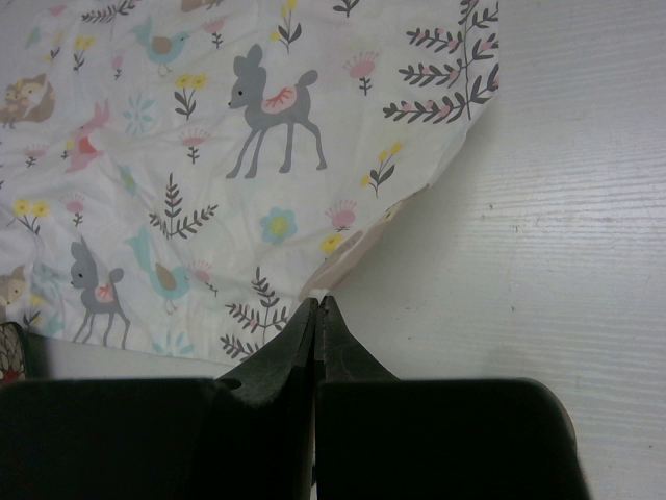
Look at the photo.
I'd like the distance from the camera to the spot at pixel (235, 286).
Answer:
28.4 centimeters
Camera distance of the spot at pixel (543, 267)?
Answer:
21.5 centimeters
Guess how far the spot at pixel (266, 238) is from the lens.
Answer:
27.6 centimeters
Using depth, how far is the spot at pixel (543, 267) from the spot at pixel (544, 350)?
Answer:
4.3 centimeters
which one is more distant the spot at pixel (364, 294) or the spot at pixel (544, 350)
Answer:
the spot at pixel (364, 294)
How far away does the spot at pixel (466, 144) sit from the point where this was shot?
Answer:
23.7 centimeters
